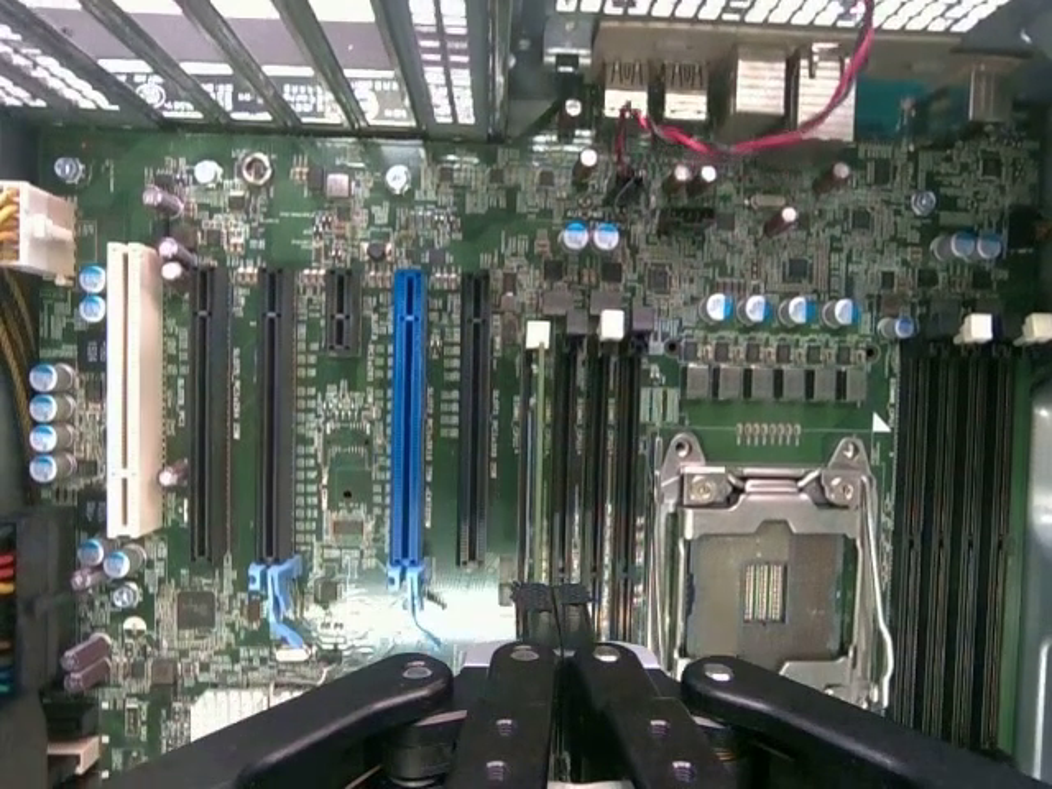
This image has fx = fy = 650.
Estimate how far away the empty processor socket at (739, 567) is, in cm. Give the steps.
Real size: about 7.3 cm
Edge pixels: (654, 565), (872, 571)
Apparent size = sqrt((872 - 654)^2 + (571 - 565)^2) = 218 px
Distance = focal length * real size / apparent size = 650 * 7.3 / 218 = 21.8 cm
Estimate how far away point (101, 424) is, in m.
0.201
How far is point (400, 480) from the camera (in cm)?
19.7
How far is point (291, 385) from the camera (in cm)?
20.2
